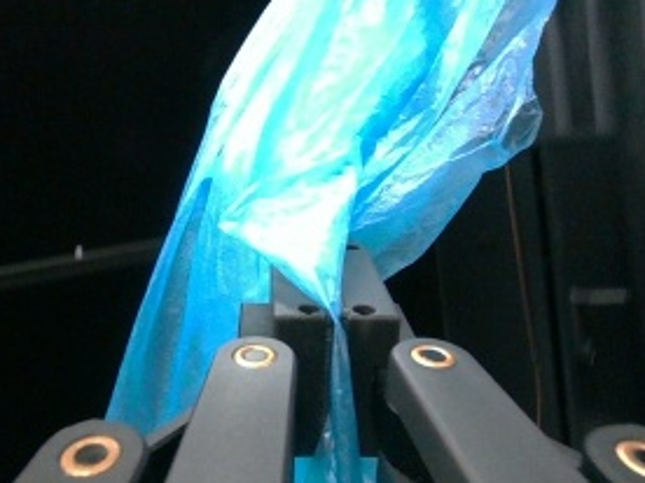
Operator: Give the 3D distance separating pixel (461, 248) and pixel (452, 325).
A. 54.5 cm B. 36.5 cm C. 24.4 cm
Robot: C
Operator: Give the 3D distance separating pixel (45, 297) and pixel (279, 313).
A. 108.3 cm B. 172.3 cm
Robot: A
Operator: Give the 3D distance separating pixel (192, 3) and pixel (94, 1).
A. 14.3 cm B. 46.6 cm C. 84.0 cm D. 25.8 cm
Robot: D
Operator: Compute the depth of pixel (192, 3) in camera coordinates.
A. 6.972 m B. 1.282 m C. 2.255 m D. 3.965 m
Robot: B
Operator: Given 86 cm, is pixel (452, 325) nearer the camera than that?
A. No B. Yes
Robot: A
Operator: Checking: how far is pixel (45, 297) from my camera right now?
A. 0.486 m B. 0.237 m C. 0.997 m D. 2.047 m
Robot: C
